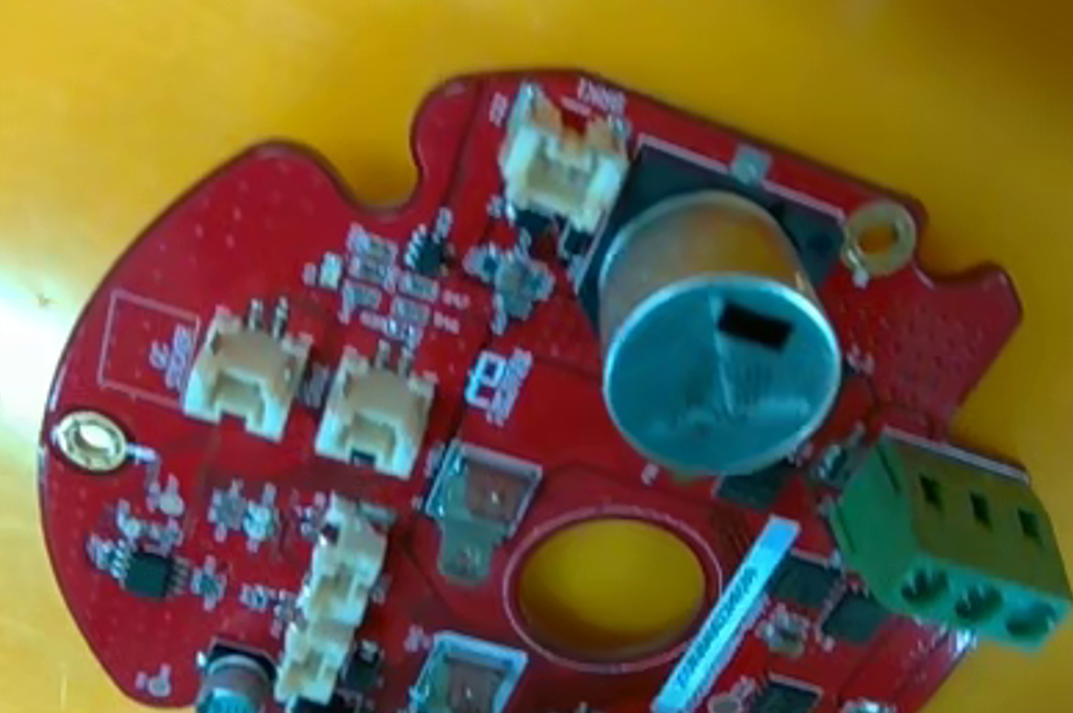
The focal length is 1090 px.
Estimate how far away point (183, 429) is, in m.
0.095
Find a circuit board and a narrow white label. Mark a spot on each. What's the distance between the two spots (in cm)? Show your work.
Circuit board: at (167, 537), depth ≈ 10.2 cm
Narrow white label: at (728, 617), depth ≈ 10.7 cm
Offset across the image ≈ 5.4 cm
Depth offset = 10.7 - 10.2 = 0.5 cm
Straight-line distance = √(offset across the image² + depth offset²) = √(5.4² + 0.5²) = 5.4 cm
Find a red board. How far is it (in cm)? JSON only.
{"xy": [913, 355], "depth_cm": 9.2}
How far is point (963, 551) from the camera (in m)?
0.088
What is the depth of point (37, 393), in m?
0.110
